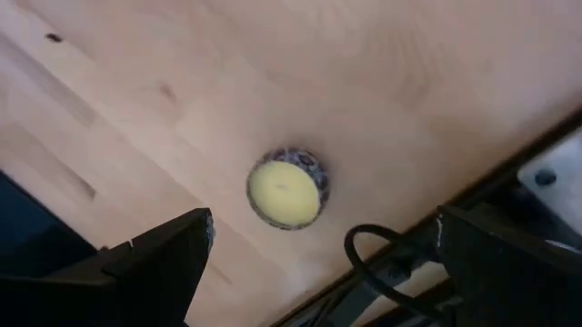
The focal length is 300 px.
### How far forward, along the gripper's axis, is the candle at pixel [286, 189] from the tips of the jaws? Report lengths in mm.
That'd be 100 millimetres.

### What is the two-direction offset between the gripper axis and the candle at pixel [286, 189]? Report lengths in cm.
Move the gripper 1.5 centimetres to the left and 3.6 centimetres down.

